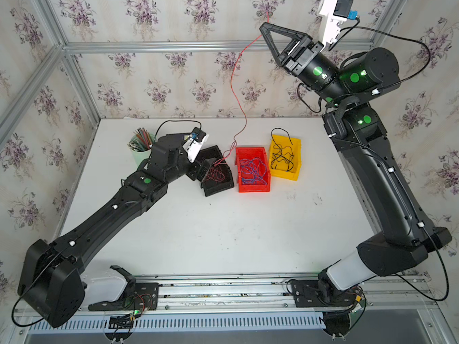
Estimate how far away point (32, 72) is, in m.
0.820
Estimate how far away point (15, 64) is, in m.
0.762
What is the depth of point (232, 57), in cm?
104.6
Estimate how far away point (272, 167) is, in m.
1.030
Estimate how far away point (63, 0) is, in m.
0.854
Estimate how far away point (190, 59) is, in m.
1.043
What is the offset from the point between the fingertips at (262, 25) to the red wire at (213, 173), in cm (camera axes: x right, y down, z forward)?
-7.5, 33.8, 56.3
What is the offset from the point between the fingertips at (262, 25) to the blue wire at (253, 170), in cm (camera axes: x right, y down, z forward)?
8.5, 32.7, 55.2
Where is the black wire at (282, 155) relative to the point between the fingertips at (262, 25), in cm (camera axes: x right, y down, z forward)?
22.0, 26.9, 61.7
